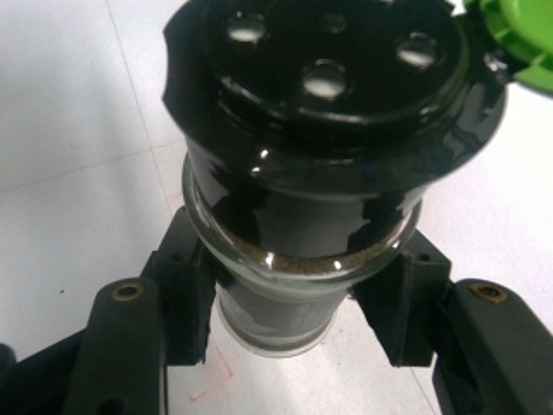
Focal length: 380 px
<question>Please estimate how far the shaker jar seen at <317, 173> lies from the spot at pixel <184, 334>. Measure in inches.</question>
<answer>The distance is about 1.8 inches.</answer>
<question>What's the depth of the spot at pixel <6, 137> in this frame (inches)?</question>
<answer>Around 9.7 inches.</answer>
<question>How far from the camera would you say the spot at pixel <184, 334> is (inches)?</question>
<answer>2.8 inches, roughly.</answer>
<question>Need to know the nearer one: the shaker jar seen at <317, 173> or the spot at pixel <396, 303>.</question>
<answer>The shaker jar seen at <317, 173>, by the look of it.</answer>
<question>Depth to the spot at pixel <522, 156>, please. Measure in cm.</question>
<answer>Around 26.2 centimeters.</answer>
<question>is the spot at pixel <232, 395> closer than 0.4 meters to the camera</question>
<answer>yes</answer>
